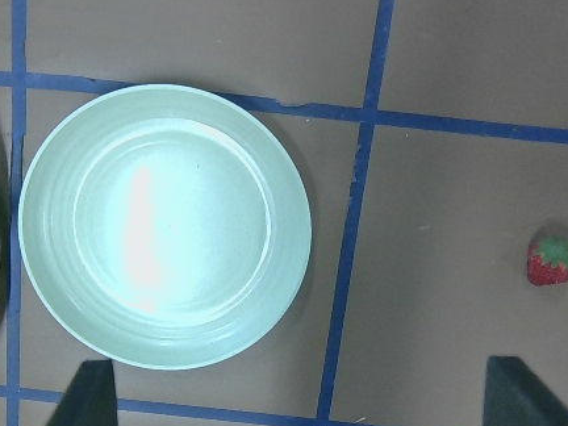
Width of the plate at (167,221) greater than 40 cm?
No.

